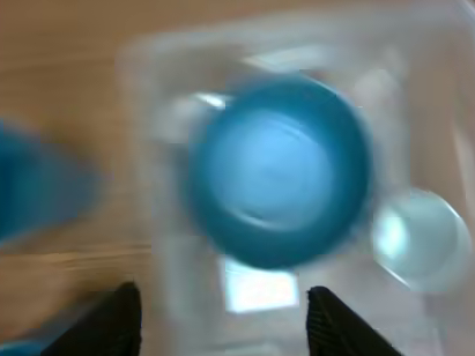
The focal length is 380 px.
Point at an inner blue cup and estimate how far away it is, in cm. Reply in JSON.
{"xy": [277, 182], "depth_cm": 37.8}
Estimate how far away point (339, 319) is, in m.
0.074
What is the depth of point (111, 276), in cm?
40.6
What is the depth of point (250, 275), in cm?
40.2
